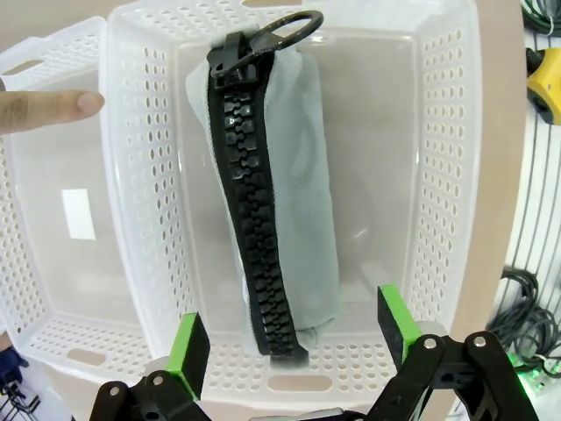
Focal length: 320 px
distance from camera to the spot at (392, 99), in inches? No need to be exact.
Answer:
8 inches
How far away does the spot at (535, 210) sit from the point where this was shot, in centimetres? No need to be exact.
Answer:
36 centimetres
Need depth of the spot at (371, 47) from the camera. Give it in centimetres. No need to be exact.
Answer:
21 centimetres
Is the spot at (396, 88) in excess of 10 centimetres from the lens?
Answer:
Yep
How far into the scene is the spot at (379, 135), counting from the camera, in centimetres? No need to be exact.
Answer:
22 centimetres
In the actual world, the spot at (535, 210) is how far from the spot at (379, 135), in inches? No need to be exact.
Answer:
13 inches
